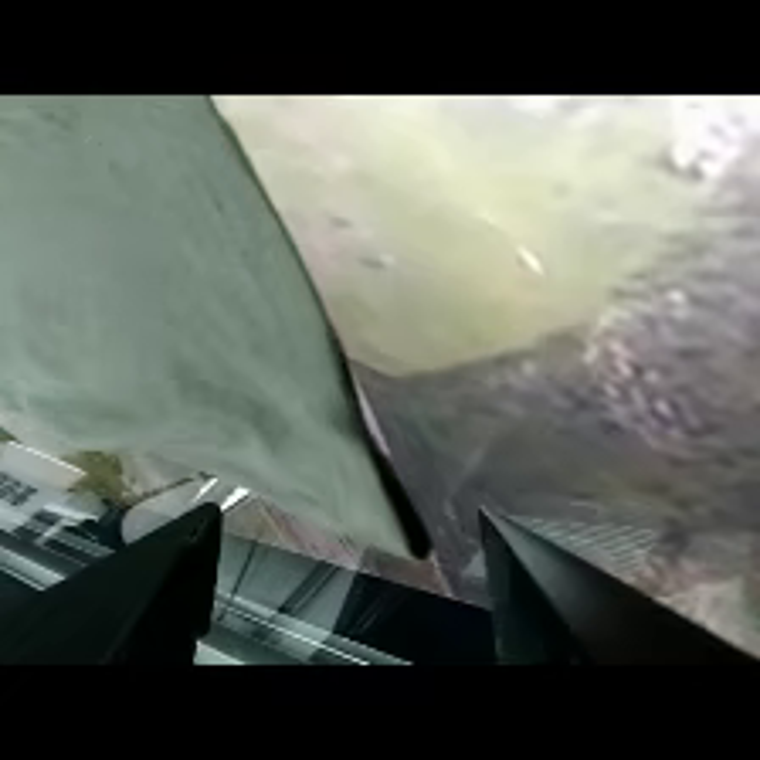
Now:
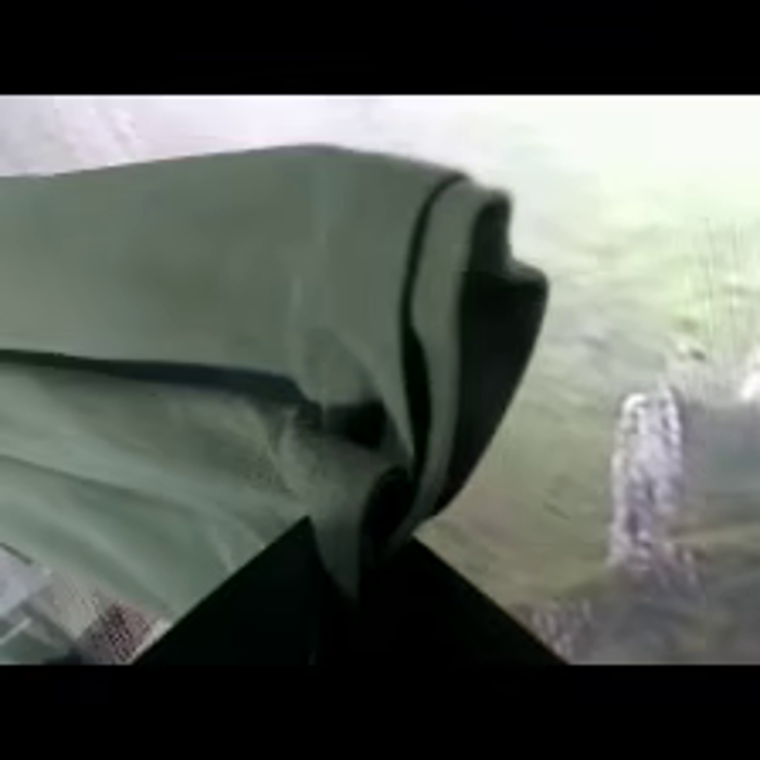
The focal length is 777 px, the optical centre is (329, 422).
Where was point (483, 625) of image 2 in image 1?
on the gripper
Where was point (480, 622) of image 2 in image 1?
on the gripper
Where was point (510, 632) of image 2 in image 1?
on the gripper
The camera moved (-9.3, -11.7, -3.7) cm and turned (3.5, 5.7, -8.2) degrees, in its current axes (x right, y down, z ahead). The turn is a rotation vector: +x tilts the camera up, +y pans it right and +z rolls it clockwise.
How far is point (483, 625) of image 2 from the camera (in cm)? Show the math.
In image 1: it moves with the camera, so can't triangulate
Depth ≈ 10.8 cm
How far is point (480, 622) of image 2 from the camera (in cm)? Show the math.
In image 1: it moves with the camera, so can't triangulate
Depth ≈ 10.9 cm
